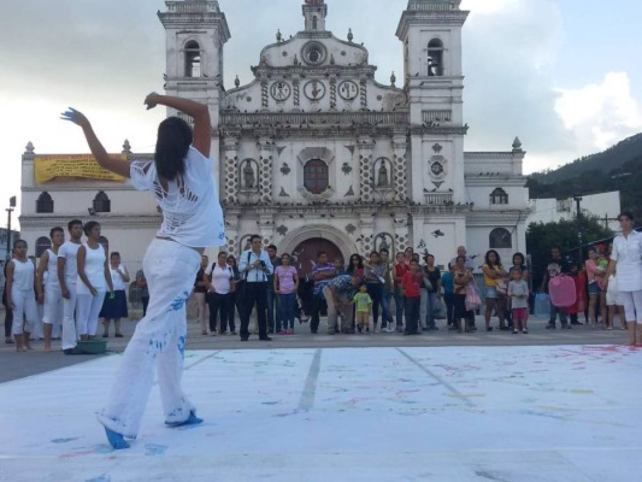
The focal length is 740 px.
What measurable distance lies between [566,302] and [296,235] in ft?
56.3

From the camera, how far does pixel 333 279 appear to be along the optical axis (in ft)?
43.0

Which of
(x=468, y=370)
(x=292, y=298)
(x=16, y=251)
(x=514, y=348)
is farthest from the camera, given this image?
(x=292, y=298)

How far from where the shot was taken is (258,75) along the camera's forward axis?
30.1m

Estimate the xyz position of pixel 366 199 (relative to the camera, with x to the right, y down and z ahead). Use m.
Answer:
(1.83, -1.67, 29.62)

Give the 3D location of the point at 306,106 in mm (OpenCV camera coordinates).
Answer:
(-611, -5466, 30047)

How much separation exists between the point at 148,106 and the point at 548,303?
13611 millimetres

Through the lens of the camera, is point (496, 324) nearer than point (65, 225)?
Yes

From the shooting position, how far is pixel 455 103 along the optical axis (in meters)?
29.2

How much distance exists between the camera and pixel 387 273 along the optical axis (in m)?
13.9

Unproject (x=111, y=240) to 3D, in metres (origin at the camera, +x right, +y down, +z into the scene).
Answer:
(-9.09, -0.01, 32.00)

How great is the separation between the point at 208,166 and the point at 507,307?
10.7 m

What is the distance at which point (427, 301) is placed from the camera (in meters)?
13.8

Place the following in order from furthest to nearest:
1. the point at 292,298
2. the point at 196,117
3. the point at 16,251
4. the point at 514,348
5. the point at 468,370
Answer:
the point at 292,298
the point at 16,251
the point at 514,348
the point at 468,370
the point at 196,117

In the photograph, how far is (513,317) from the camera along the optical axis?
12.6m

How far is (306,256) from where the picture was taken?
29781mm

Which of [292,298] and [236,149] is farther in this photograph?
[236,149]

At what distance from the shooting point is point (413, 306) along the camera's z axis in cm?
1227

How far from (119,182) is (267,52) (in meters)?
8.70

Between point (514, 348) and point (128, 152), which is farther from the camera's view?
point (128, 152)

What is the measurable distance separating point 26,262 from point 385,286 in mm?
6644

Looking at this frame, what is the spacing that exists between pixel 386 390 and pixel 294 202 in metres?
25.3

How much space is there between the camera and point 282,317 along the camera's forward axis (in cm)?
1299
